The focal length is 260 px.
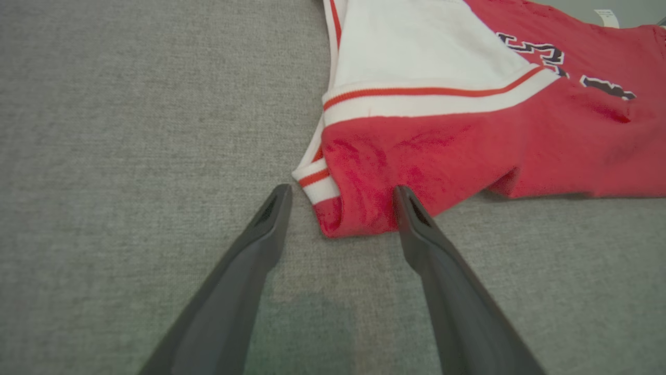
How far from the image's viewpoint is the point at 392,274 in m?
0.100

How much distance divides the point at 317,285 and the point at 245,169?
0.055 meters

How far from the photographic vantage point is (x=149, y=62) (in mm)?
123

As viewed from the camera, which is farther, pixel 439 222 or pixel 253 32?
pixel 253 32

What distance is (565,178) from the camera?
129mm

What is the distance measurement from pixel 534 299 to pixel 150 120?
186 millimetres

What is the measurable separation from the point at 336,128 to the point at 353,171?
0.019 metres

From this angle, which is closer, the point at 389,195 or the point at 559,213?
the point at 389,195

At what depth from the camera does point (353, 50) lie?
139mm

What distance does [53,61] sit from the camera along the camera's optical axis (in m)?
0.114

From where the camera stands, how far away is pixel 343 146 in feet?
0.358

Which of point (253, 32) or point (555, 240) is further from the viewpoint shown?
point (253, 32)

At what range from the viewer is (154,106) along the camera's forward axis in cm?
11.2

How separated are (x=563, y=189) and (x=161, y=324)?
188 millimetres

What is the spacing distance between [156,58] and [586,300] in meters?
0.241

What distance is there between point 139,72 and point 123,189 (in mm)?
62

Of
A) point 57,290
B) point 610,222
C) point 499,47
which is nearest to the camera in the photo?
point 57,290

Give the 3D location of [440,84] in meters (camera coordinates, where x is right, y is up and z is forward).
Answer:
(0.058, 0.050, 0.134)

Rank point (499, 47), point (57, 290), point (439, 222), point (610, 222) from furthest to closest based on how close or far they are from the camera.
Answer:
point (499, 47) → point (610, 222) → point (439, 222) → point (57, 290)

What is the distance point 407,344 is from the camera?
9.1 centimetres

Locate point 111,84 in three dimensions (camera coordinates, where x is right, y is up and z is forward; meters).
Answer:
(-0.103, 0.044, 0.113)

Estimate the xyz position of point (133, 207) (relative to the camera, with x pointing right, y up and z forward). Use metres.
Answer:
(-0.075, -0.011, 0.092)

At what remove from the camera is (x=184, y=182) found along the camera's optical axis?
0.328ft
